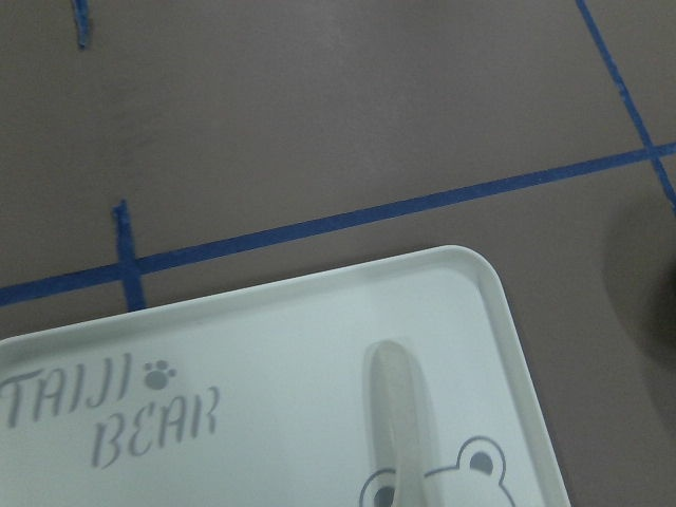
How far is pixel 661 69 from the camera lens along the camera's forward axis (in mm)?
312

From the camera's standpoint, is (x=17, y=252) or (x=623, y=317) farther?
(x=623, y=317)

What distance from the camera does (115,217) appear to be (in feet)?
0.772

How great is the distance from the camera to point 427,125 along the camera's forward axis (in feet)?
0.904

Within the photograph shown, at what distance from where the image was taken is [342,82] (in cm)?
27.3

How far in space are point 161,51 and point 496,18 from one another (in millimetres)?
200

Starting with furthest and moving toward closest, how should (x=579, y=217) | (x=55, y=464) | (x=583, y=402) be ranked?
(x=579, y=217), (x=583, y=402), (x=55, y=464)

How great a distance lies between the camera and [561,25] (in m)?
0.308

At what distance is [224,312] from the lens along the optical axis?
0.748ft

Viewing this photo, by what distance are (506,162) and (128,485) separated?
24.7cm

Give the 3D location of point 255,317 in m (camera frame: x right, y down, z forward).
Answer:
(-0.039, 0.029, 0.230)

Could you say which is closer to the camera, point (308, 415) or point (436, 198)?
point (308, 415)

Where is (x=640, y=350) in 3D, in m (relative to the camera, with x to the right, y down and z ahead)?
(0.162, 0.050, 0.262)

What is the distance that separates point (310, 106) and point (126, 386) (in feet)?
0.546

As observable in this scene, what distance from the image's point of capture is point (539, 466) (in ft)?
0.766

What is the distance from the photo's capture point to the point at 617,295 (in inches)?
10.53

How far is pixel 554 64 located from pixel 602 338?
0.166 m

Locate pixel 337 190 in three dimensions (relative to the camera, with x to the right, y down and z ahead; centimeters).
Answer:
(-0.1, -3.4, 25.6)

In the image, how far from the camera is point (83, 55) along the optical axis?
0.252 m

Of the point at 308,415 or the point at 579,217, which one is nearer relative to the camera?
the point at 308,415

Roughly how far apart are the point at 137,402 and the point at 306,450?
3.01 inches

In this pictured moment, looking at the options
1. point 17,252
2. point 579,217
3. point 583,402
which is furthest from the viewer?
point 579,217
